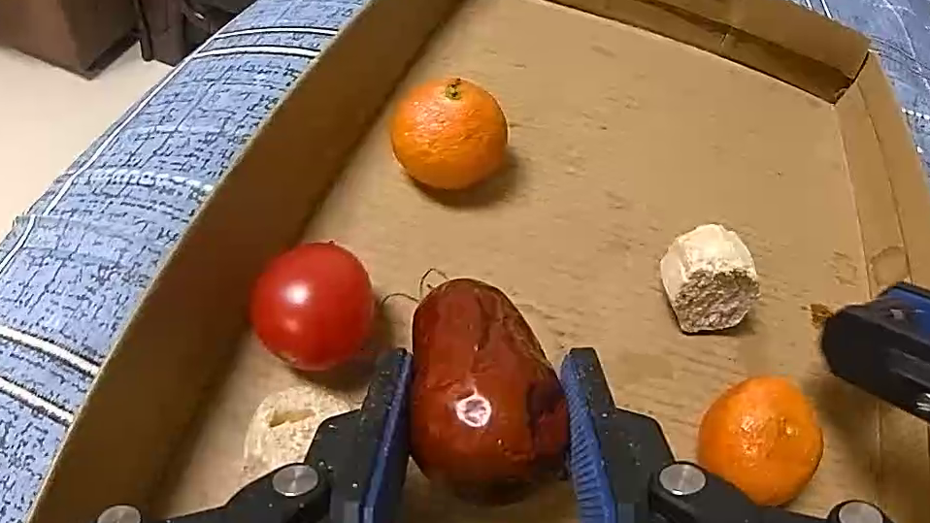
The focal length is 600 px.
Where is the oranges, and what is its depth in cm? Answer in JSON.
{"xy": [448, 133], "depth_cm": 17.0}
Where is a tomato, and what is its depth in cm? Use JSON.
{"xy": [311, 303], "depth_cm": 13.0}
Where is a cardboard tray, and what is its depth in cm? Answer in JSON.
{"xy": [894, 138], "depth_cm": 20.3}
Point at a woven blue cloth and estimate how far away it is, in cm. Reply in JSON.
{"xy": [35, 276], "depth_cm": 14.1}
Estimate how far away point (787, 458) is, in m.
0.12
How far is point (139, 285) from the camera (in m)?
0.15
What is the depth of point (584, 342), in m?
0.16
